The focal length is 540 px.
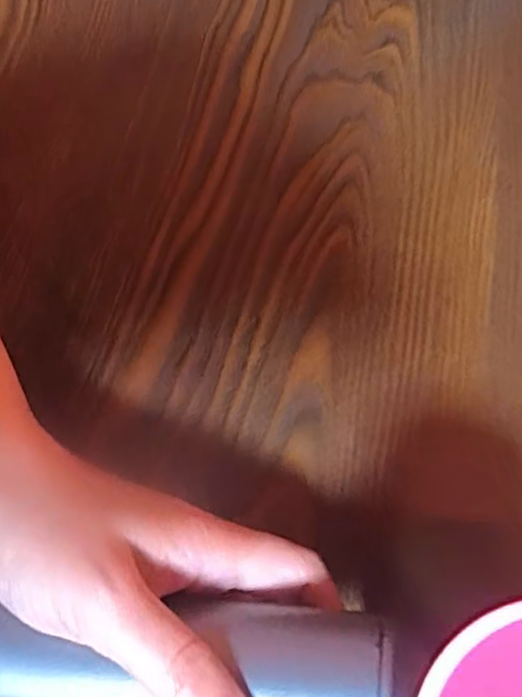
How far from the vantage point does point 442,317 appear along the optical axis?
0.957 feet

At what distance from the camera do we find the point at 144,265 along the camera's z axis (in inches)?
10.51

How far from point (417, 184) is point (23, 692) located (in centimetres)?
27.2

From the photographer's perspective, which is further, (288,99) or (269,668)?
(288,99)

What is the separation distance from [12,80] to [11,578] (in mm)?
237

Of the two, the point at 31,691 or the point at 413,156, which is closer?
the point at 31,691

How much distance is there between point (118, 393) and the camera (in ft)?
0.833

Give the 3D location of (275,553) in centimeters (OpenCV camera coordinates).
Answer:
(0.1, 6.1, 19.9)

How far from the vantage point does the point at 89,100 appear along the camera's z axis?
0.263 meters

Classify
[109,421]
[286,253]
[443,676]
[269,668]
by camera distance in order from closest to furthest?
[443,676]
[269,668]
[109,421]
[286,253]

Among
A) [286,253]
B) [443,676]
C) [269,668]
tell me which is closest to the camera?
[443,676]

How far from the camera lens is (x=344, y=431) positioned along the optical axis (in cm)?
27.3

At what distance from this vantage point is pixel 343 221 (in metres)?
0.286

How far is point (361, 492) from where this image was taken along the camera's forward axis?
270 mm

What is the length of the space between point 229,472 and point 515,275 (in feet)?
0.575

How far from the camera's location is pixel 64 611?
0.162 m

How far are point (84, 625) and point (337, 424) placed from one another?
14.3cm

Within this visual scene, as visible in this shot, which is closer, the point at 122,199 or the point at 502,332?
the point at 122,199

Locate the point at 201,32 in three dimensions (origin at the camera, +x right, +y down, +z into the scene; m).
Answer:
(-0.032, -0.182, 0.279)

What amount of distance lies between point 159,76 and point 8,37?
90 millimetres

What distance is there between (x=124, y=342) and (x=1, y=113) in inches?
5.55

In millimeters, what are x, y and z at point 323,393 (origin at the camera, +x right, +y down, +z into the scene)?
(26, 16, 273)

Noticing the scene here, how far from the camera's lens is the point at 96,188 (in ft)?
0.860
